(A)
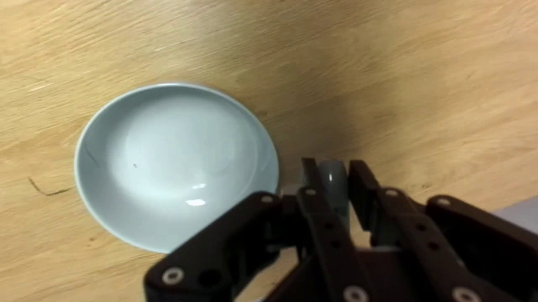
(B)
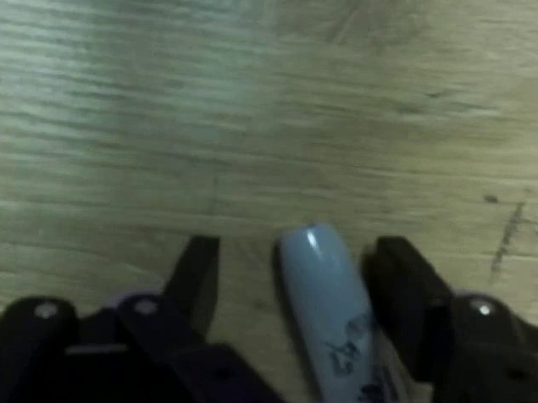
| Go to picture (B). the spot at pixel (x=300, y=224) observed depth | 182 mm |
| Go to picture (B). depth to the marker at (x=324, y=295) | 174 mm |
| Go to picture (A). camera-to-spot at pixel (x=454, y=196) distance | 436 mm |
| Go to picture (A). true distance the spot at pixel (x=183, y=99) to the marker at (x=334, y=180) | 206 mm |
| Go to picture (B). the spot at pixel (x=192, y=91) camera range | 176 mm |
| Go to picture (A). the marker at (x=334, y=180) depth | 162 mm |
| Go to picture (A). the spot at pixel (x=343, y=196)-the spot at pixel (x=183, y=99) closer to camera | the spot at pixel (x=343, y=196) |
